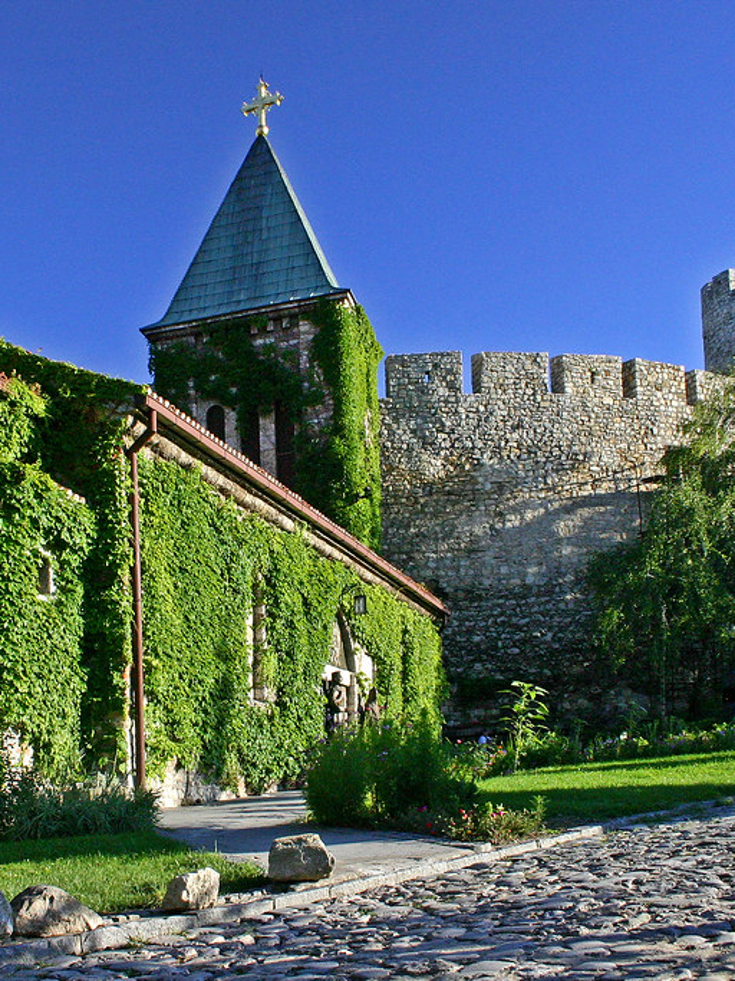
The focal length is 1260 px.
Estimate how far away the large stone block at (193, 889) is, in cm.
751.2
